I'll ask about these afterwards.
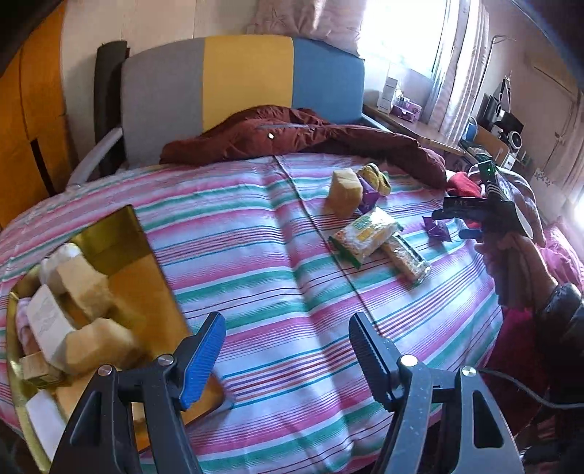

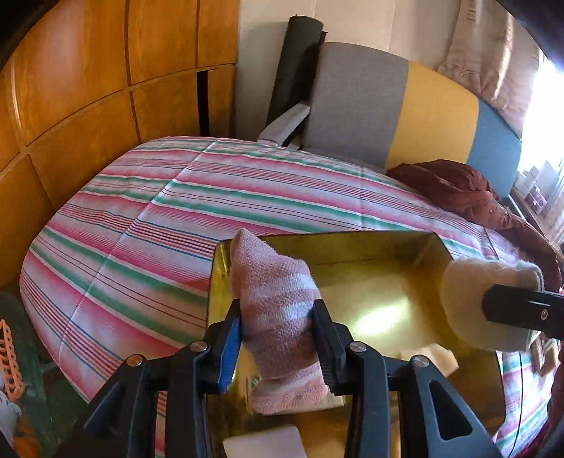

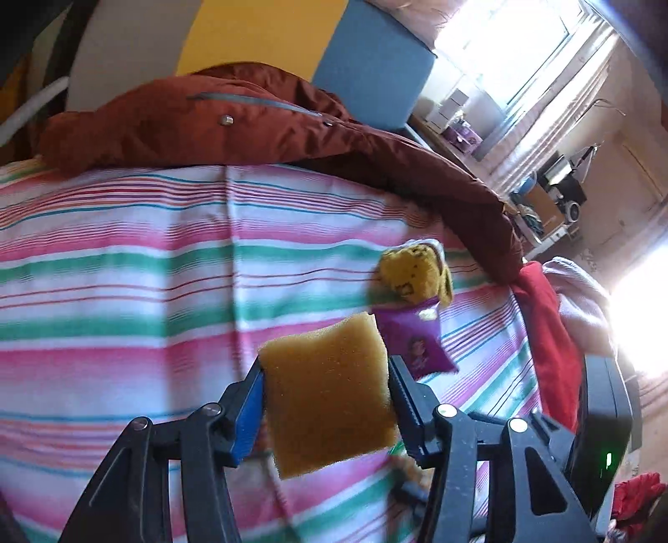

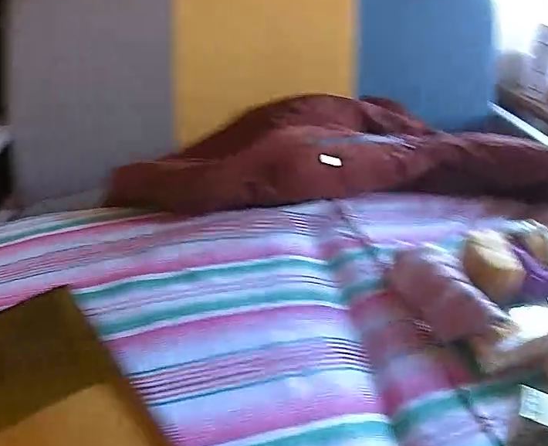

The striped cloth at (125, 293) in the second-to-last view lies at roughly 12 cm from the camera.
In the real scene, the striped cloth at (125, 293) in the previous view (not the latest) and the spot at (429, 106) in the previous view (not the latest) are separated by 137 cm, point to point.
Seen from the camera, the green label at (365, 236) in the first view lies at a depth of 28 cm.
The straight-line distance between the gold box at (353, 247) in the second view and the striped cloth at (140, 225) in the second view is 29 cm.
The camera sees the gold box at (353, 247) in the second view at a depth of 24 cm.
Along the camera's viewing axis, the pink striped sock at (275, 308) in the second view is 9 cm out.
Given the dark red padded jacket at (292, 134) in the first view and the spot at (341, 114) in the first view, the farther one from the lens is the spot at (341, 114) in the first view.
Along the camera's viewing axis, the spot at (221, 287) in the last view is 39 cm out.
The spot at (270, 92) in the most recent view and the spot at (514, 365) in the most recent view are 81 cm apart.
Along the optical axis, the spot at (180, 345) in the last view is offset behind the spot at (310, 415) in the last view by 5 cm.
